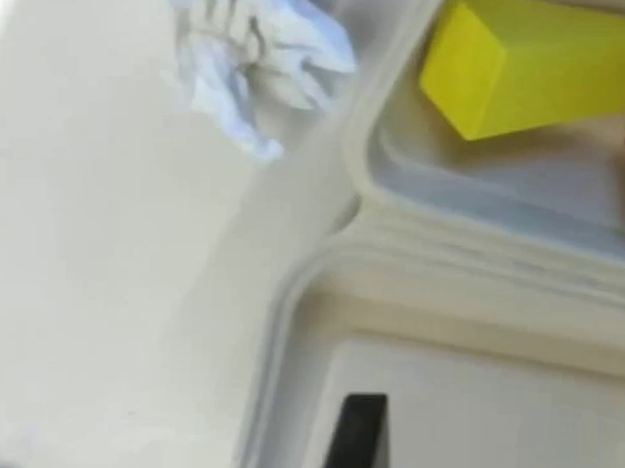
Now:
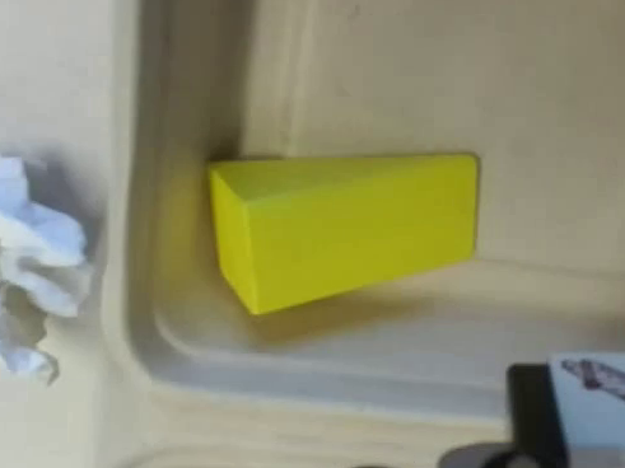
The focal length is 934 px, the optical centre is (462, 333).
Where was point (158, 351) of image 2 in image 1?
[382, 157]
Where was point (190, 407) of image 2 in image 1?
[391, 210]
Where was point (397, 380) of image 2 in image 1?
[547, 211]
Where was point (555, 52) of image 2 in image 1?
out of view
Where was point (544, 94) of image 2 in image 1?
out of view
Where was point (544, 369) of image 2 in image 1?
moved
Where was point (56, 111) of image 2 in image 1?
out of view
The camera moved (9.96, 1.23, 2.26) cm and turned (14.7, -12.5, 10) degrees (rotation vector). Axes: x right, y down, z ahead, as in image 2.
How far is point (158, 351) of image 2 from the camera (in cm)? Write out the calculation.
Match in image 1: (382, 157)
Lens distortion: small
Corrected for the turn = (382, 157) rotated by (-14.7, 12.5, -10) degrees = (578, 397)
Disparity in x = 578 - 158 = 420 px
Pixels from centre = 578 - 462 = 116 px
Depth = (focal length × move right - pixels from centre × move ahead) / disparity = (934 × 9.96 - 116 × 2.26) / 420 = (9302.64 - 262.16) / 420 = 9040.48 / 420 = 21.5 cm
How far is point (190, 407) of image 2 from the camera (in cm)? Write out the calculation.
Match in image 1: (391, 210)
Lens distortion: small
Corrected for the turn = (391, 210) rotated by (-14.7, 12.5, -10) degrees = (597, 447)
Disparity in x = 597 - 190 = 407 px
Pixels from centre = 597 - 462 = 135 px
Depth = (focal length × move right - pixels from centre × move ahead) / disparity = (934 × 9.96 - 135 × 2.26) / 407 = (9302.64 - 305.1) / 407 = 8997.54 / 407 = 22.1 cm
